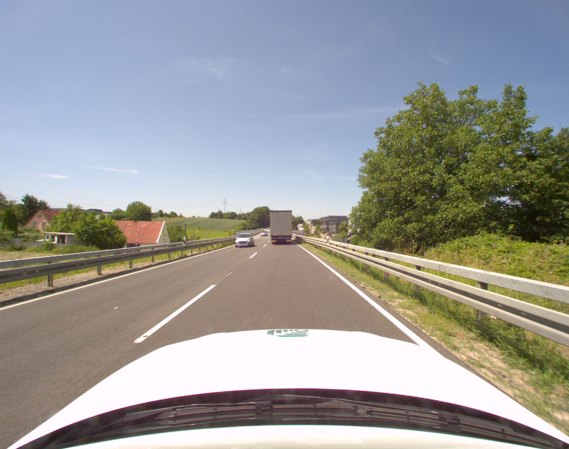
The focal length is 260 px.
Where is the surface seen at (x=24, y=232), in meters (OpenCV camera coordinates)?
(-49.45, 1.63, 49.13)

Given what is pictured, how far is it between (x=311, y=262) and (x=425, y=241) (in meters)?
8.39

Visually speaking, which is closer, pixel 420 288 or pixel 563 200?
pixel 420 288

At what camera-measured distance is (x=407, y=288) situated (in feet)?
21.2

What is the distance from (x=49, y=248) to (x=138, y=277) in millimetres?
28645

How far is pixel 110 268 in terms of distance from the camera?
12152mm

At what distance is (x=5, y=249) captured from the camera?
27599 millimetres

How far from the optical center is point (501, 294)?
332 cm

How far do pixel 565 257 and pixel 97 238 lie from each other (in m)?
41.8

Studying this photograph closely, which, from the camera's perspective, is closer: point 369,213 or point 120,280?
point 120,280

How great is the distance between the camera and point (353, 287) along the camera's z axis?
6894 mm

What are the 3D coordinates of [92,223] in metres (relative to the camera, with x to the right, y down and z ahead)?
(-25.20, -0.13, 33.92)

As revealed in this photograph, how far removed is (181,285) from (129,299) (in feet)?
5.58

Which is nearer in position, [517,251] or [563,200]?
[517,251]

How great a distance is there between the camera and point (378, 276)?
8.43m

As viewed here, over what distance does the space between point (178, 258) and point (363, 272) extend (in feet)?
36.6

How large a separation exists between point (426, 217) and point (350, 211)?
1004cm

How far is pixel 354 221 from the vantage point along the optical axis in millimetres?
23166

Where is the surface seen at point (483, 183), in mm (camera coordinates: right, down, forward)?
(10276, -2053, 13413)

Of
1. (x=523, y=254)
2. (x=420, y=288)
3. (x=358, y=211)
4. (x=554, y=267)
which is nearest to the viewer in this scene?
(x=420, y=288)

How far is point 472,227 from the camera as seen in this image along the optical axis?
16.0 metres

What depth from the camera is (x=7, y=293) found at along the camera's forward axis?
22.5ft

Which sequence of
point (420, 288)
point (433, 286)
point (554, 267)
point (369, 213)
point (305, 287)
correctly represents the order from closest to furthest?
1. point (433, 286)
2. point (420, 288)
3. point (305, 287)
4. point (554, 267)
5. point (369, 213)
